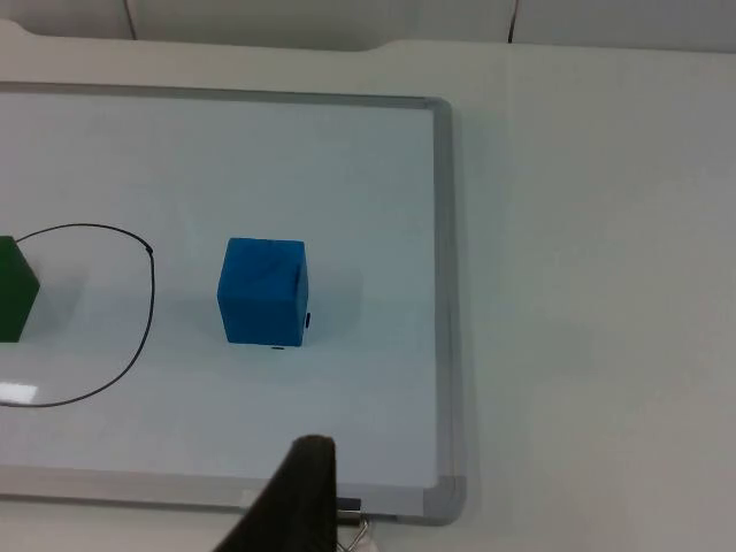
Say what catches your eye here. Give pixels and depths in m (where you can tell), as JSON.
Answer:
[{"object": "green cube", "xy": [14, 286]}, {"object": "blue cube", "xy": [262, 291], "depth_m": 0.427}]

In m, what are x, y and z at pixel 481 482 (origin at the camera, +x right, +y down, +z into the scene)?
(0.066, 0.107, 0.404)

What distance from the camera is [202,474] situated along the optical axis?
40.4 cm

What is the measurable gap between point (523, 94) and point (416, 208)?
0.19 meters

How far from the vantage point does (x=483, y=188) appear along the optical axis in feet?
1.86

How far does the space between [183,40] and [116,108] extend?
0.16 m

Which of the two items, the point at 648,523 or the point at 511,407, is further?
the point at 511,407

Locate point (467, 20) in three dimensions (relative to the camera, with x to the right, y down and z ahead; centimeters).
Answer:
(10.0, -27.3, 69.7)

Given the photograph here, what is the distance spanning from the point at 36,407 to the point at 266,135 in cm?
29.5

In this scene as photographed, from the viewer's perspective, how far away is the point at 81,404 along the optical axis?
0.43 metres

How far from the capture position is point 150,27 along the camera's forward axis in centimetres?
73.7

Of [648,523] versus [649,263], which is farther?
[649,263]

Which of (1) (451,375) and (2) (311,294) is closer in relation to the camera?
(1) (451,375)

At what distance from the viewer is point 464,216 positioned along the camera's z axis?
0.55 metres

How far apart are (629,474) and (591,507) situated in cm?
3.3

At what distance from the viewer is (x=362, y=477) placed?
40.3 cm

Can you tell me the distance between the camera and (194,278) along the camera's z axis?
1.642 ft

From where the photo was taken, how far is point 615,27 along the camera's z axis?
2.276 ft
